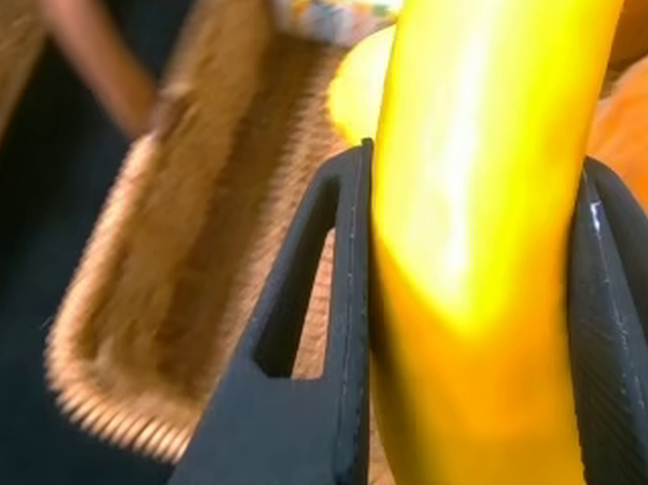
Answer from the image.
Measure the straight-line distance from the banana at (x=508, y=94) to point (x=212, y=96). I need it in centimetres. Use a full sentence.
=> Point (x=212, y=96) lies at a distance from the banana at (x=508, y=94) of about 15.8 centimetres.
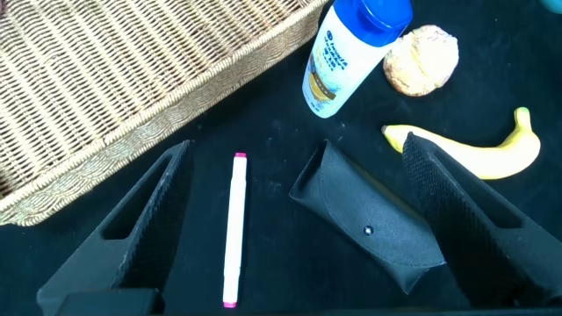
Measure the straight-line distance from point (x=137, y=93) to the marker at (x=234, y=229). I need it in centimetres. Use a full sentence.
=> The marker at (x=234, y=229) lies at a distance from point (x=137, y=93) of about 18.0 centimetres.
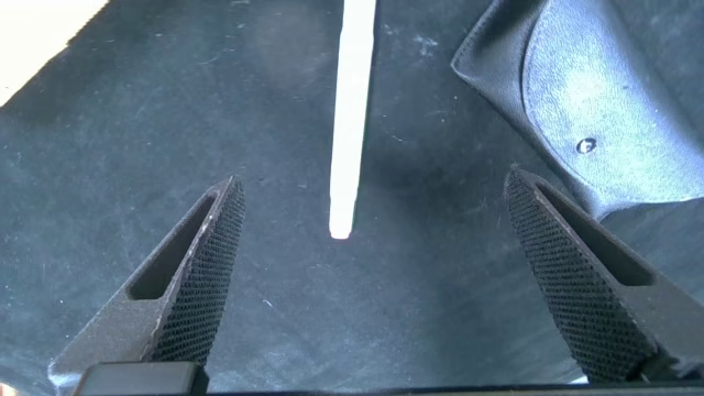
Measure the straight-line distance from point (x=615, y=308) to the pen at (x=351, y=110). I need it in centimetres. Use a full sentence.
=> The pen at (x=351, y=110) lies at a distance from point (x=615, y=308) of about 16.2 centimetres.
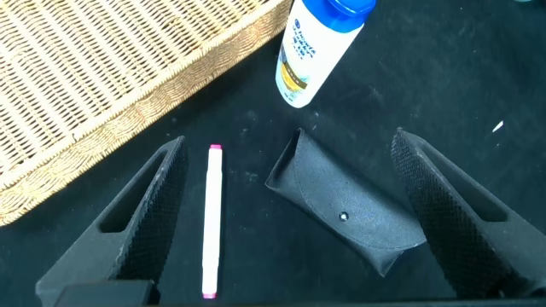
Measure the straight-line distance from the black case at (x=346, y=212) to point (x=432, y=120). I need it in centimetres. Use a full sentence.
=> Point (x=432, y=120) lies at a distance from the black case at (x=346, y=212) of about 17.5 centimetres.
